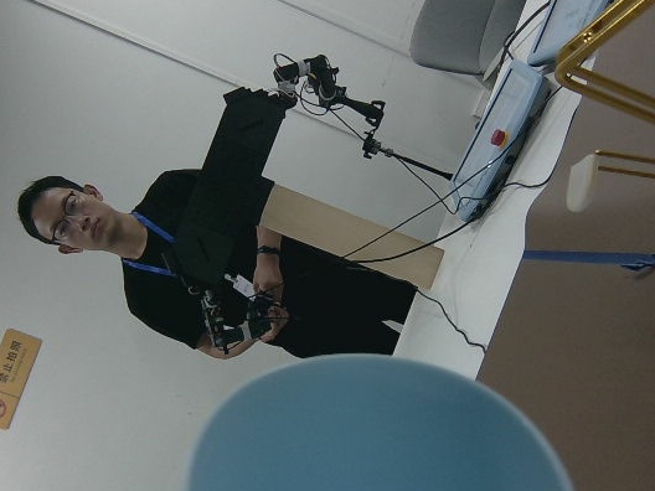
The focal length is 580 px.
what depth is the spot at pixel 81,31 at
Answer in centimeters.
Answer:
242 centimeters
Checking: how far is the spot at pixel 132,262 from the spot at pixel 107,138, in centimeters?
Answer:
101 centimeters
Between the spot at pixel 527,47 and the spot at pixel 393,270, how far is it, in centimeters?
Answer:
55 centimeters
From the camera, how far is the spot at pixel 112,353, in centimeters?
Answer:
241 centimeters
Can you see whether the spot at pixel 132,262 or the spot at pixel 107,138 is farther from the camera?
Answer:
the spot at pixel 107,138
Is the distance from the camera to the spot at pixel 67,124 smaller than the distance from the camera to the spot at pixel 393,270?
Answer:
no
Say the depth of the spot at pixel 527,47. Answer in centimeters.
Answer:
123 centimeters
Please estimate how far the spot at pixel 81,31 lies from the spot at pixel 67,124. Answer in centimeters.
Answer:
40 centimeters
